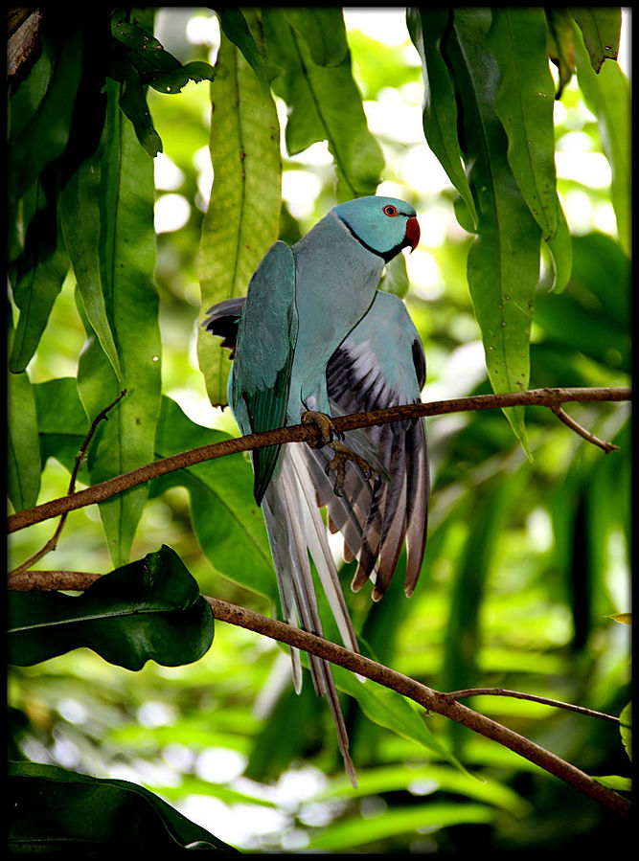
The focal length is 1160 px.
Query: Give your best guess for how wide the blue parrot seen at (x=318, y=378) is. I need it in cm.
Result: 12.0cm or so.
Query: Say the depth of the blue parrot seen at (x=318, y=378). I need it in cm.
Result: 79.5cm or so.
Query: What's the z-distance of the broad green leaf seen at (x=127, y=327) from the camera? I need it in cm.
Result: About 72.8cm.
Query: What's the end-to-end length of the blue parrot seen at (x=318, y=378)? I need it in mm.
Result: Somewhere around 371mm.
